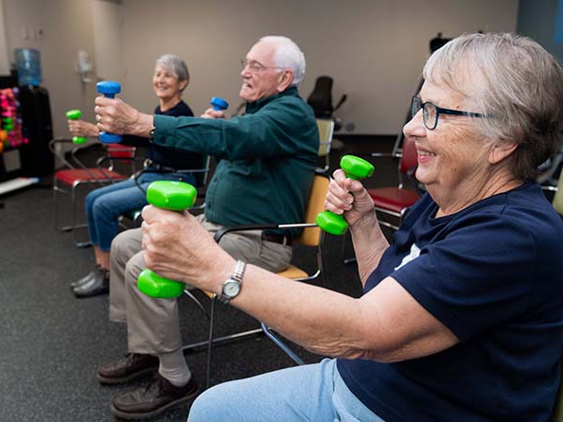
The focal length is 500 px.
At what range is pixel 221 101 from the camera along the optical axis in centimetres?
248

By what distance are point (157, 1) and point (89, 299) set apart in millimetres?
7333

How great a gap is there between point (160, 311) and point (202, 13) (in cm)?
807

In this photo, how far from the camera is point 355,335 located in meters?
0.76

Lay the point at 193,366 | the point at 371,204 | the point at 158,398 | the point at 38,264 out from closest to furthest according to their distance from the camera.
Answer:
the point at 371,204 < the point at 158,398 < the point at 193,366 < the point at 38,264

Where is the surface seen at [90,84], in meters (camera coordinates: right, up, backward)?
(-2.78, 1.84, -7.22)

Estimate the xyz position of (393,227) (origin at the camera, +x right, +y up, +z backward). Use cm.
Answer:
(72, -11, -318)

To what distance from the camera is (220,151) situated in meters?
1.70

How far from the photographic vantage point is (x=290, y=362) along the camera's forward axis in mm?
2129

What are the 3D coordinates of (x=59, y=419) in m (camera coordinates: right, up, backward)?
(-0.78, -0.73, -1.74)

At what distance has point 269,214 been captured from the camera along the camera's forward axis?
1.95 meters

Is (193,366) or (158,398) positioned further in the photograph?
(193,366)

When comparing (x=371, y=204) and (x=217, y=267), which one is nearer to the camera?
(x=217, y=267)

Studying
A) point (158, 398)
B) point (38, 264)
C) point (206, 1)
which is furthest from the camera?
point (206, 1)

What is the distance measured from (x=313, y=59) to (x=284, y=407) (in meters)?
8.72

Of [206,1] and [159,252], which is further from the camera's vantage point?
[206,1]

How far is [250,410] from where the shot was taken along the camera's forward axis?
1043 millimetres

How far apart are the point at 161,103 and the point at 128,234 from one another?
1.16m

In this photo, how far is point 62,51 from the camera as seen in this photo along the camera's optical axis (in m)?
6.55

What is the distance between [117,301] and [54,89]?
5.22 metres

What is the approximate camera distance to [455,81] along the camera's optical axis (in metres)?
0.85

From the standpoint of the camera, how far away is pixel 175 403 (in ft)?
5.91

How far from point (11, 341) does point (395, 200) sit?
2.16 m
